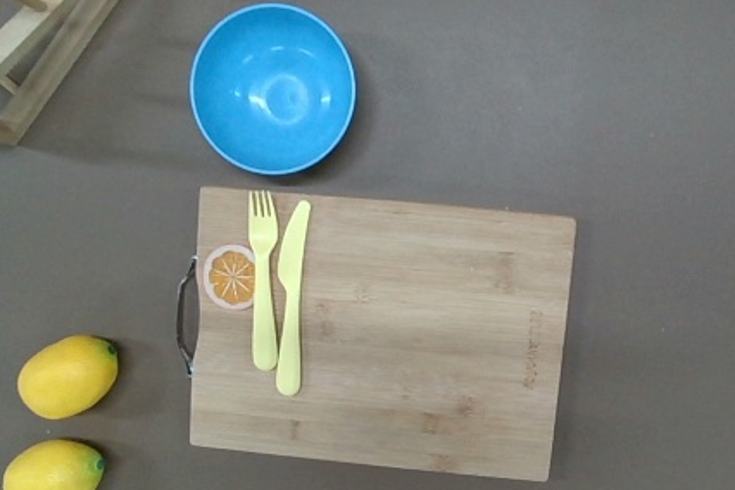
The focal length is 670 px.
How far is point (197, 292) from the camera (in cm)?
60.4
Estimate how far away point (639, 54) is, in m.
0.567
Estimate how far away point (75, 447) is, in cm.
60.0
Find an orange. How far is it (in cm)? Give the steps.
Position in the image: (228, 268)
Edges: (229, 245), (229, 307)
Size in the image = 307 - 245 = 62 px
Physical size ≈ 5.5 cm
Depth = focal length × physical size / size in the image = 670 × 5.5 / 62 = 59.4 cm
